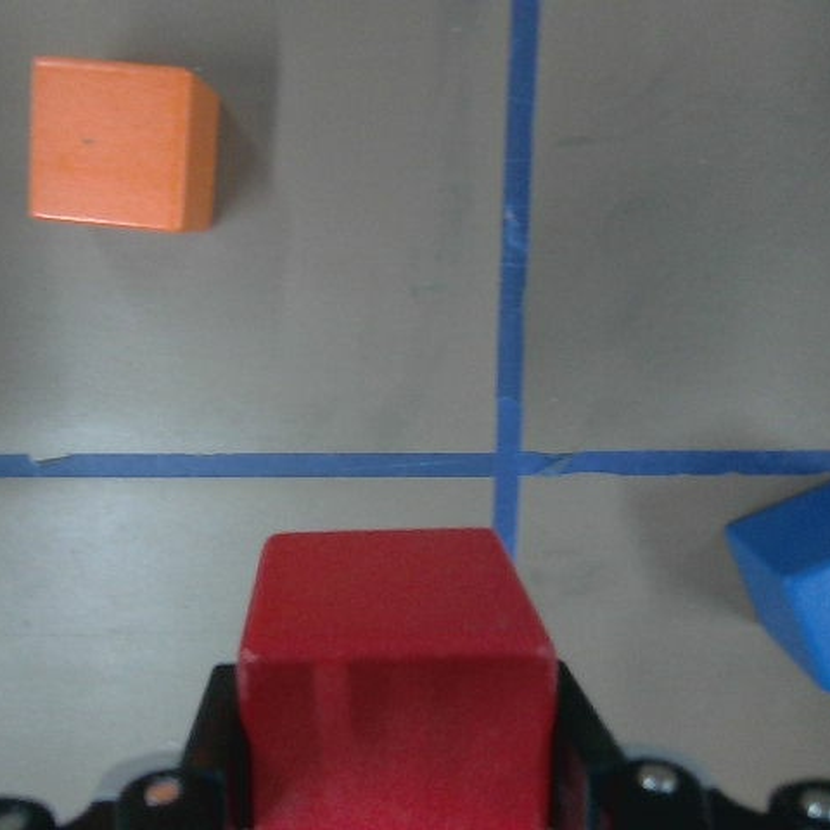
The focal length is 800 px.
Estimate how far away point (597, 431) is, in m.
0.310
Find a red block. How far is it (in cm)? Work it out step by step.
Position in the image: (398, 666)
Opposite edges: (239, 679), (555, 679)
Span in the image = 555 - 239 = 316 px
Physical span ≈ 4.8 cm
Distance = focal length · physical span / span in the image = 800 · 4.8 / 316 = 12.2 cm
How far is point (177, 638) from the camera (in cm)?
33.9
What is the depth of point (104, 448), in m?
0.321
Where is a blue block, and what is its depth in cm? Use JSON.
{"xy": [804, 552], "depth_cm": 27.8}
